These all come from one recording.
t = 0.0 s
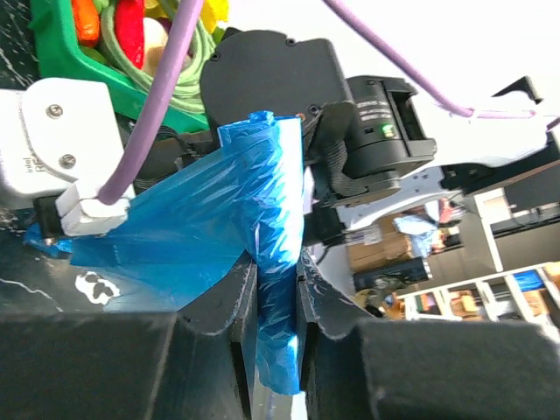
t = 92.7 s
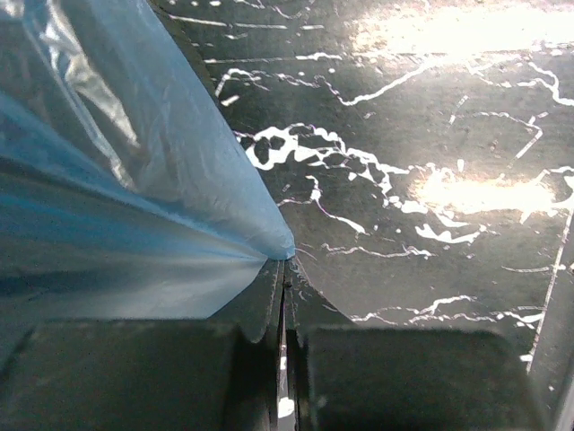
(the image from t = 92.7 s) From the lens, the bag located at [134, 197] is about 22.3 centimetres away.
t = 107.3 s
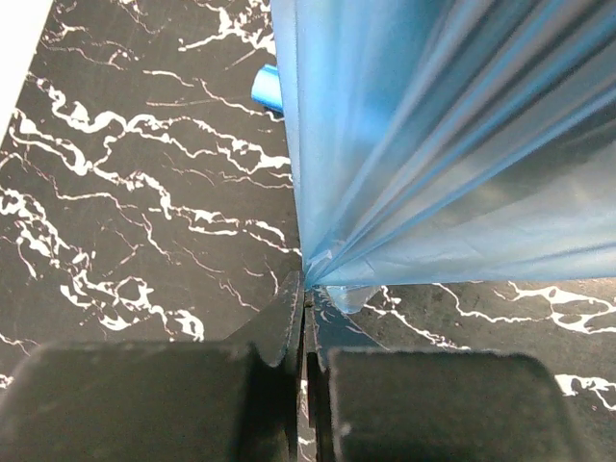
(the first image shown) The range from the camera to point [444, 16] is 70.6 centimetres.
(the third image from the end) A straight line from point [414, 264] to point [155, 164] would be 87.0 centimetres long.
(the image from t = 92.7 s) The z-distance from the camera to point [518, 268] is 21.8 centimetres.
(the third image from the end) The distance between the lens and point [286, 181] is 11.5 centimetres.
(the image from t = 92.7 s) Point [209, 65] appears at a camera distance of 20.7 centimetres.
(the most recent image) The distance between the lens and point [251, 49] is 31.5 centimetres.
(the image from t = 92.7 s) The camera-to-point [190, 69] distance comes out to 20.8 centimetres.
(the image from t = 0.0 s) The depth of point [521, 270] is 309.4 centimetres.
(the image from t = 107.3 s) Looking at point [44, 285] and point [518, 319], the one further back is point [44, 285].
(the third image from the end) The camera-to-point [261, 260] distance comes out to 11.9 centimetres.
